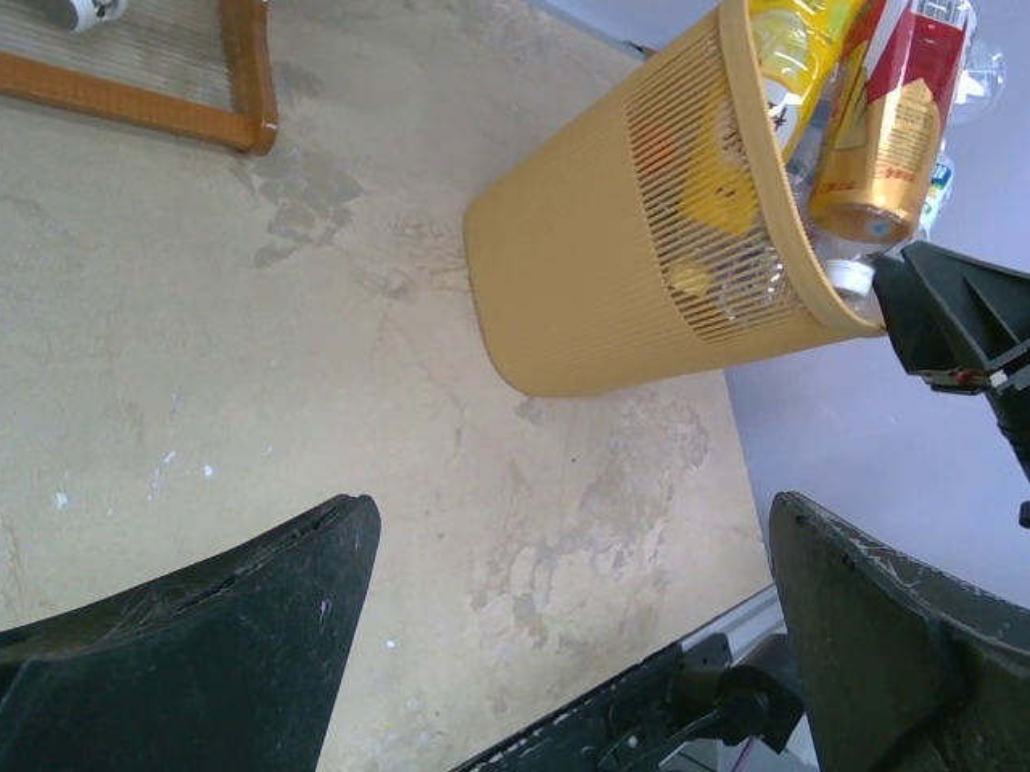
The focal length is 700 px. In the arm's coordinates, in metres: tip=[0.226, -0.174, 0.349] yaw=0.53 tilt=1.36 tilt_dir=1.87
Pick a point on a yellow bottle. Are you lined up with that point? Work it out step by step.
Yellow bottle: pixel (721, 180)
Going straight down, the gripper lands at: (106, 617)
Error right in the picture ≈ 0.191 m
Error up in the picture ≈ 0.252 m
Picture right, in the arm's axes = (cos(yaw), sin(yaw)) = (cos(0.53), sin(0.53)) = (0.863, 0.506)
Picture up, in the arm's axes = (-sin(yaw), cos(yaw)) = (-0.506, 0.863)
Move = error right × picture right + error up × picture up = 0.191 × (0.863, 0.506) + 0.252 × (-0.506, 0.863) = (0.037, 0.314) m
Target = tip + move = (0.226, -0.174) + (0.037, 0.314) = (0.263, 0.140) m
Length of the move = √(0.037² + 0.314²) = 0.316 m
Lined up (within 0.02 m)? 0.316 ≥ 0.02, so no
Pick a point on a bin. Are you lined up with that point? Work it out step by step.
Bin: pixel (631, 293)
Going straight down, the gripper lands at: (106, 617)
Error right in the picture ≈ 0.215 m
Error up in the picture ≈ 0.223 m
Picture right, in the arm's axes = (cos(yaw), sin(yaw)) = (cos(0.53), sin(0.53)) = (0.863, 0.506)
Picture up, in the arm's axes = (-sin(yaw), cos(yaw)) = (-0.506, 0.863)
Move = error right × picture right + error up × picture up = 0.215 × (0.863, 0.506) + 0.223 × (-0.506, 0.863) = (0.073, 0.301) m
Target = tip + move = (0.226, -0.174) + (0.073, 0.301) = (0.299, 0.127) m
Length of the move = √(0.073² + 0.301²) = 0.310 m
Lined up (within 0.02 m)? 0.310 ≥ 0.02, so no
